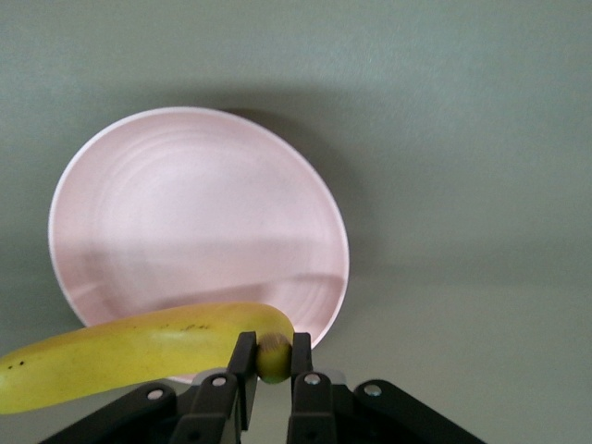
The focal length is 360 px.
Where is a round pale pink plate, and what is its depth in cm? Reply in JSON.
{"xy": [183, 205], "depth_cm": 23.2}
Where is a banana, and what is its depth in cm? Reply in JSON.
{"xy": [183, 339], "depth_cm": 18.1}
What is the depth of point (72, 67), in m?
0.218
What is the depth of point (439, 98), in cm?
21.2
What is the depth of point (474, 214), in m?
0.233
